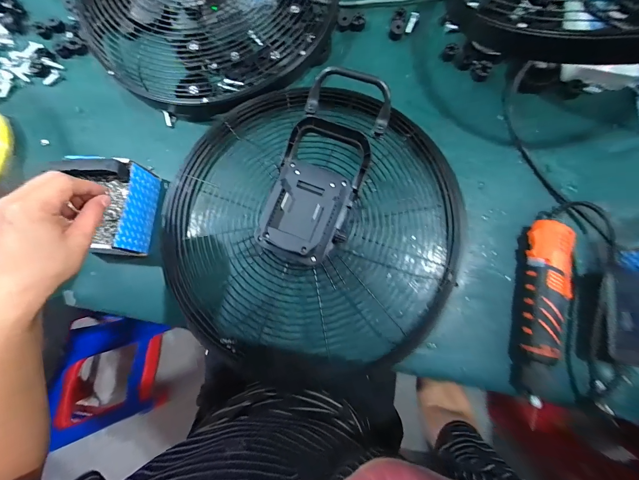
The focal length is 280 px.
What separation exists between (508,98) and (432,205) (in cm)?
20.7

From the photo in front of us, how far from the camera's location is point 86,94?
49.2 cm

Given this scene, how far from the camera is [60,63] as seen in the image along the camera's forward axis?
0.51 m

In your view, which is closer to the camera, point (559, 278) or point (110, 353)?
point (559, 278)

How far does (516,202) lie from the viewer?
0.42 m

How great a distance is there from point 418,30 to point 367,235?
0.37 meters

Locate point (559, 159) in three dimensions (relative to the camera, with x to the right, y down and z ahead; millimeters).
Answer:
(360, -121, 421)

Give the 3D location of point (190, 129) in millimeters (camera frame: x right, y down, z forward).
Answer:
(-224, -191, 485)

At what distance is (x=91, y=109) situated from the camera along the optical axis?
0.49m

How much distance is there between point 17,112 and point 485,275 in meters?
0.83

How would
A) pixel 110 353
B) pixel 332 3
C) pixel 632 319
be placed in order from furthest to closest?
pixel 110 353 → pixel 332 3 → pixel 632 319

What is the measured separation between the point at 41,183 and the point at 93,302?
0.24 metres

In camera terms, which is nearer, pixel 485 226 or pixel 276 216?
pixel 276 216

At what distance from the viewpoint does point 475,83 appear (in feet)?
1.51

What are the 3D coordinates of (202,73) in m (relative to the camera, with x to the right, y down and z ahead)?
(-0.203, -0.288, 0.486)

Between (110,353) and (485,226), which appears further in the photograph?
(110,353)

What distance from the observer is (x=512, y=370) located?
0.38m

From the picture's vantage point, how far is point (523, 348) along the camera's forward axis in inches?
14.40

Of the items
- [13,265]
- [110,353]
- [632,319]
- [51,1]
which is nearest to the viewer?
[13,265]

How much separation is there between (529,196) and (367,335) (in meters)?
0.32

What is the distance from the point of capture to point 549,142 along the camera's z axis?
0.43 meters

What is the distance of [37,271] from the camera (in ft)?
0.88

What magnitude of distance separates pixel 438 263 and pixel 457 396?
254 mm
